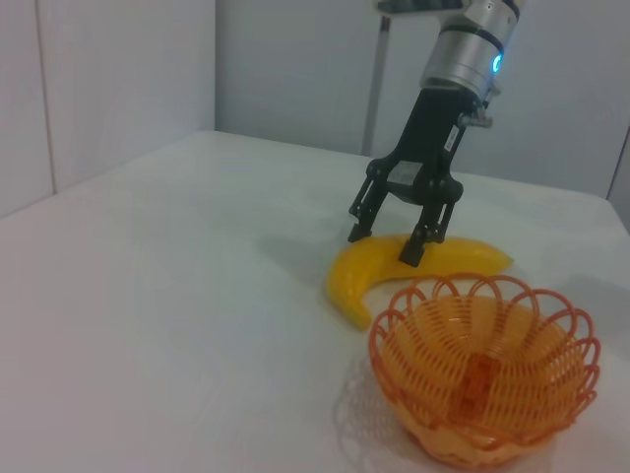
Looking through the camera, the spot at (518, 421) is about thirty-four centimetres away.
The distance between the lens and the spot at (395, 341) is thirty-seven centimetres.
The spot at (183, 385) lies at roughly thirty-six centimetres from the camera.
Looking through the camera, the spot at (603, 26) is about eighty-two centimetres away.
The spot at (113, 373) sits thirty-seven centimetres from the camera.
